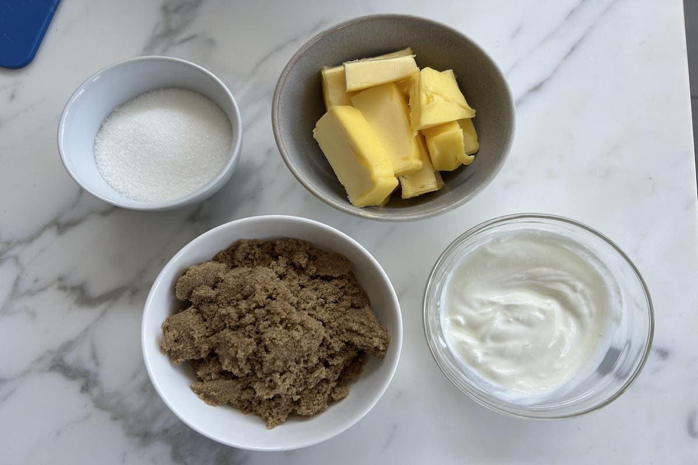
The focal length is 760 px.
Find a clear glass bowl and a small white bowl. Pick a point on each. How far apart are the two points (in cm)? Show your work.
Clear glass bowl: pixel (580, 385), depth ~ 44.5 cm
Small white bowl: pixel (233, 418), depth ~ 40.7 cm
Gap in the image plane ~ 19.9 cm
Depth gap = 44.5 - 40.7 = 3.8 cm
Straight-line distance = sqrt(gap in the image plane**2 + depth gap**2) = sqrt(19.9**2 + 3.8**2) = 20.3 cm
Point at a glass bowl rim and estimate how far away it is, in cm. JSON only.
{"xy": [495, 401], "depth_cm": 42.9}
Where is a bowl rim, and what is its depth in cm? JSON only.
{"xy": [289, 219], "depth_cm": 41.4}
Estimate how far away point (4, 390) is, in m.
0.452
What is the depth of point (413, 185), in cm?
43.7
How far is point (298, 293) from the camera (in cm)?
40.7
